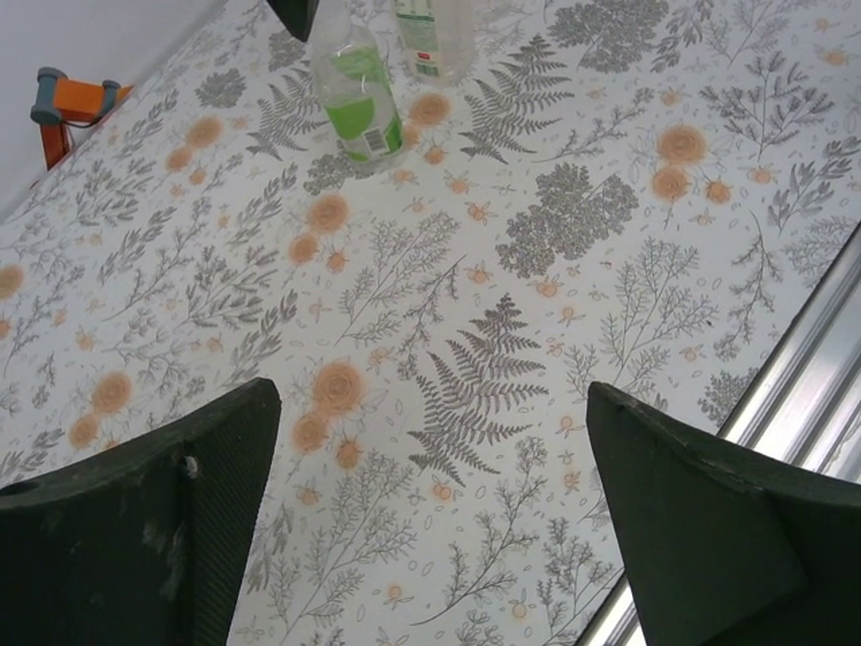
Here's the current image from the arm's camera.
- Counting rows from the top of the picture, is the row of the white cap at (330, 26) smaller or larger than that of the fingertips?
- smaller
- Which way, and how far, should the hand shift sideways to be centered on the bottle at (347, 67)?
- 0.066 metres left
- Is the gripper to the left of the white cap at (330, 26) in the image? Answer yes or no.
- no
